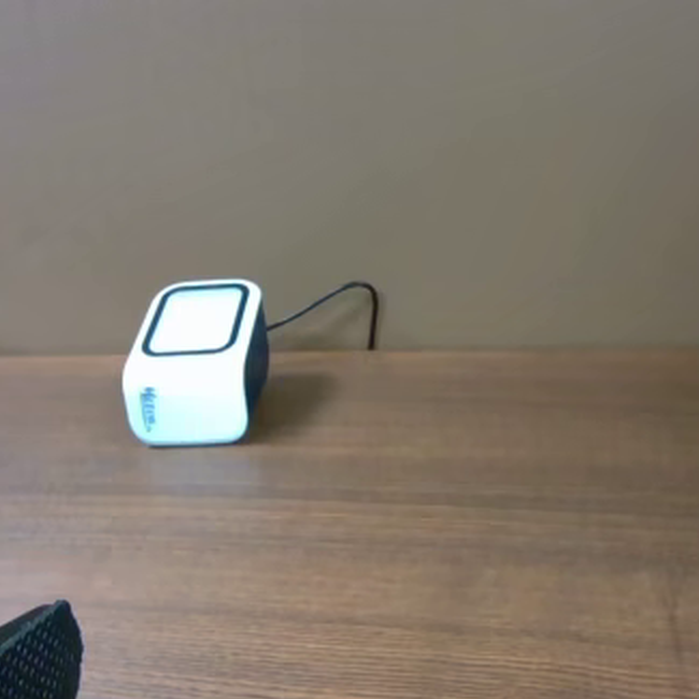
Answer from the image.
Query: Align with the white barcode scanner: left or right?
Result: Going by the photo, left.
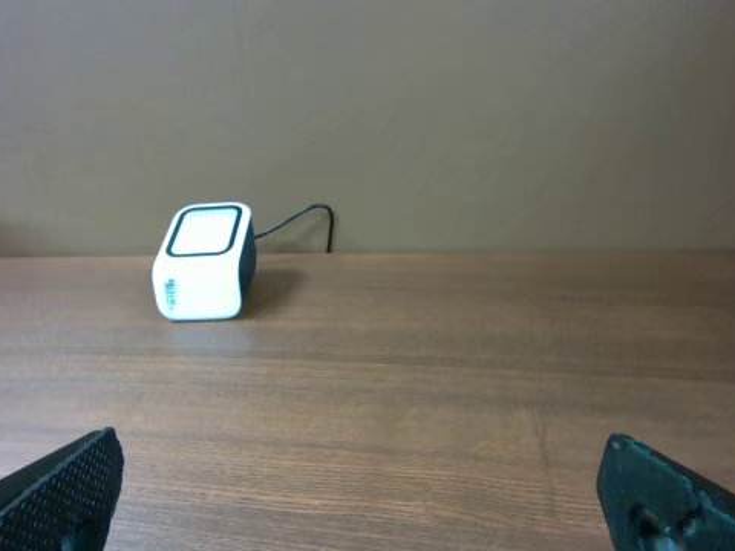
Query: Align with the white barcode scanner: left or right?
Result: Going by the photo, left.
